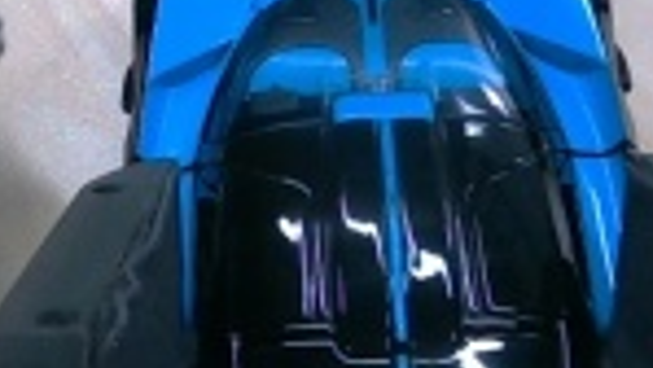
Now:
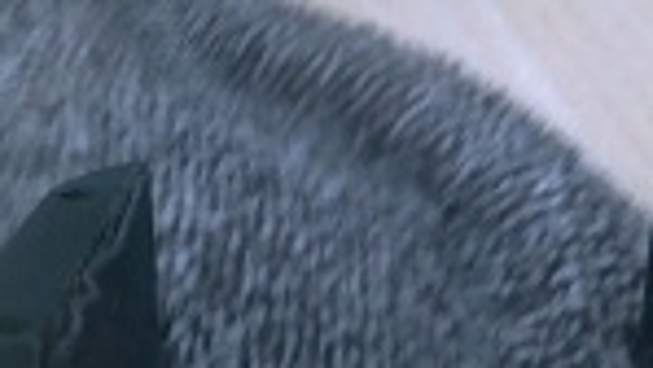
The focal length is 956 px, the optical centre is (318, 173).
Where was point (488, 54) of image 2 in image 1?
out of view
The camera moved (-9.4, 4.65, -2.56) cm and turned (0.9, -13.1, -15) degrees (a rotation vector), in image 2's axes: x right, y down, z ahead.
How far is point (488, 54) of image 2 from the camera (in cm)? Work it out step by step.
Match in image 1: out of view, so can't triangulate
Depth ≈ 16.9 cm
